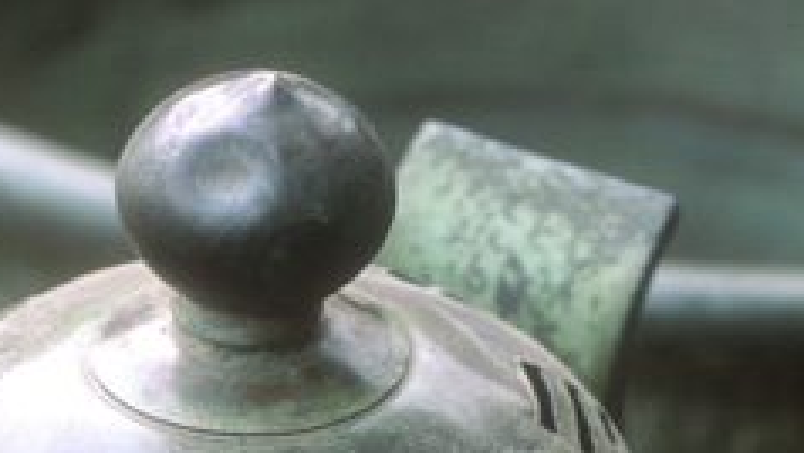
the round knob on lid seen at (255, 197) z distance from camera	1.3m
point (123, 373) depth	1.4m
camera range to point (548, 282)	1.6m
